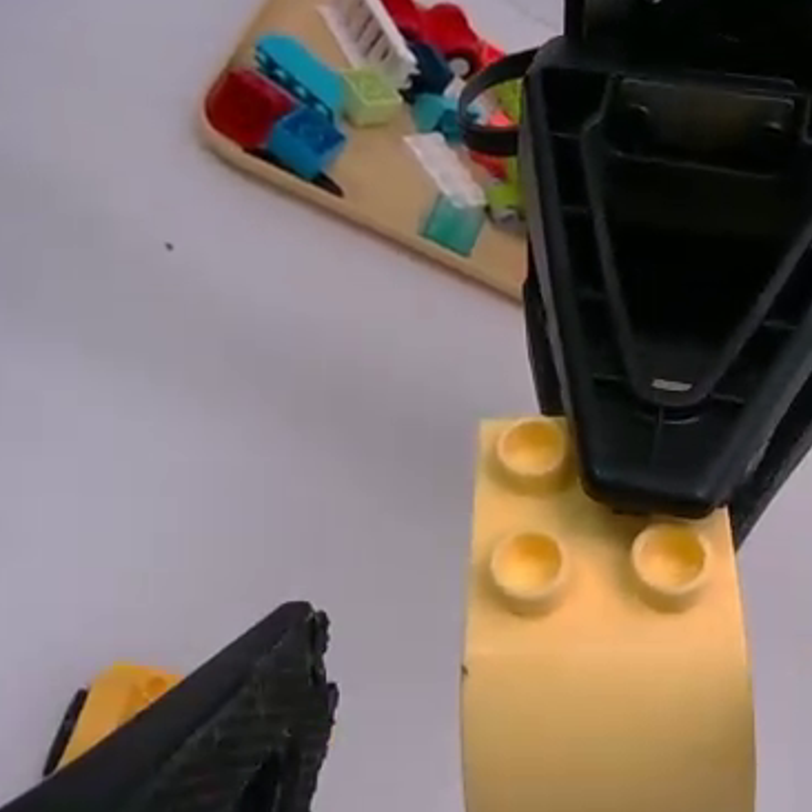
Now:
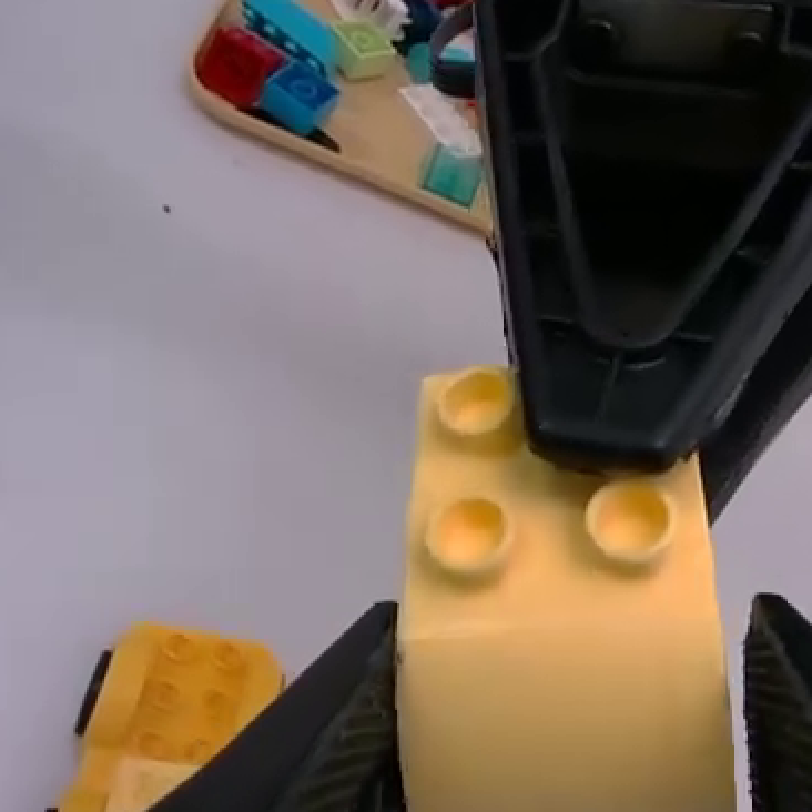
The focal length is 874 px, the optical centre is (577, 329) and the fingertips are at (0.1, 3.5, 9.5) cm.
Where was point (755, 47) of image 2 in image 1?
[778, 136]
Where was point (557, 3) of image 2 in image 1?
[601, 87]
